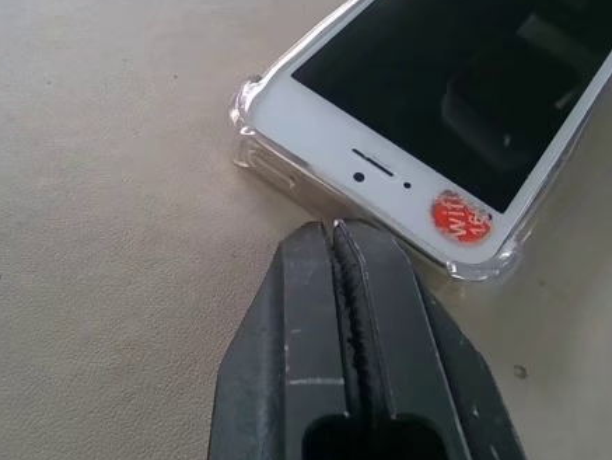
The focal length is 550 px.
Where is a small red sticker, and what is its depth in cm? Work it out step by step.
Position in the image: (458, 218)
Endpoints: (433, 203), (486, 238)
Size in the image = sqrt((486 - 433)^2 + (238 - 203)^2) = 64 px
Physical size ≈ 1.1 cm
Distance from the camera = focal length * physical size / size in the image = 550 * 1.1 / 64 = 9.5 cm
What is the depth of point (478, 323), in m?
0.10
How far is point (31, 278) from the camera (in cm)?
9.5
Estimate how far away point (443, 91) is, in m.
0.12
